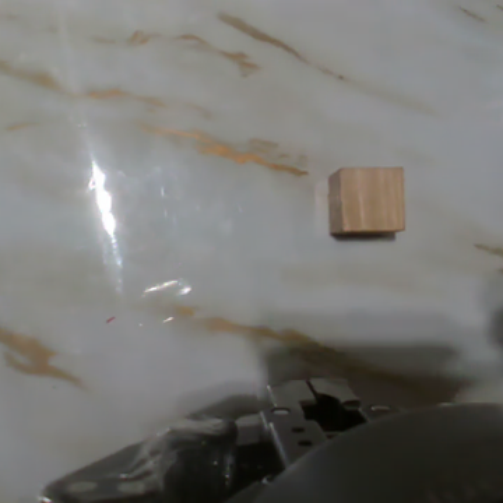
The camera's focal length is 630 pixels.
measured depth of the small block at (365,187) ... 29.5 centimetres.
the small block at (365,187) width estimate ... 3.5 centimetres.
